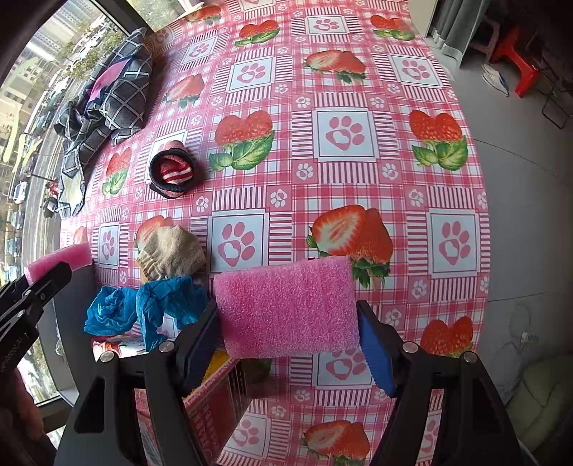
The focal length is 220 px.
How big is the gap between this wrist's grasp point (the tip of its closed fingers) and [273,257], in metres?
0.10

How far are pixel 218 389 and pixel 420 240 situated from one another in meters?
0.24

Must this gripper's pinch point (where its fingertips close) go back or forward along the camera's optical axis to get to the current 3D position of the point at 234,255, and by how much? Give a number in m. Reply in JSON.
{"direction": "forward", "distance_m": 0.105}

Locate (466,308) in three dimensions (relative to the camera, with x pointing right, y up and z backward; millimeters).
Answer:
(203, -72, -185)

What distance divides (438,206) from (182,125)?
352mm

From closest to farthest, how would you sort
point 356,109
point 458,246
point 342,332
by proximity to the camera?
point 342,332, point 458,246, point 356,109

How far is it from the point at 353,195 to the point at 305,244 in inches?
2.81

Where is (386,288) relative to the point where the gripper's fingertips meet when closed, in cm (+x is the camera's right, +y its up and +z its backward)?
(9.8, -0.7, -7.7)

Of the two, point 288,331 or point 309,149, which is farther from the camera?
point 309,149

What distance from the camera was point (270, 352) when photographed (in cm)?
9.8

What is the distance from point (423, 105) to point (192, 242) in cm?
33.1

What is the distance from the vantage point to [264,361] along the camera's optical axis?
0.729ft

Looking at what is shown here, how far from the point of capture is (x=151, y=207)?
26.1cm

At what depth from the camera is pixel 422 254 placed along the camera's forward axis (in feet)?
0.66

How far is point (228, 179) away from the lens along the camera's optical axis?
0.24 metres

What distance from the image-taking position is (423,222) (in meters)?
0.20

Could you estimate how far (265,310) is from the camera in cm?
10.0

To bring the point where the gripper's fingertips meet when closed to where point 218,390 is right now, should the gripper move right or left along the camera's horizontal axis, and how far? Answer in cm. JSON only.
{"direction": "left", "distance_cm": 5.9}

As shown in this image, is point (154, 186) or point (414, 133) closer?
point (414, 133)

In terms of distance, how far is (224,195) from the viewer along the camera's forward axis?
242 mm

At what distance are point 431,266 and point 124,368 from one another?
257 mm

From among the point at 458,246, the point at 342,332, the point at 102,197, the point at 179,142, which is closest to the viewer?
the point at 342,332

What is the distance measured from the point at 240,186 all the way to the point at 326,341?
0.20m

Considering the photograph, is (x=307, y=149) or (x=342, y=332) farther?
(x=307, y=149)

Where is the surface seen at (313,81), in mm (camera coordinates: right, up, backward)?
(33, 217, -233)

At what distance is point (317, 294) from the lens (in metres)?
0.10

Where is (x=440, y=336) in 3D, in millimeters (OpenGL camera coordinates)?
(170, -102, -190)
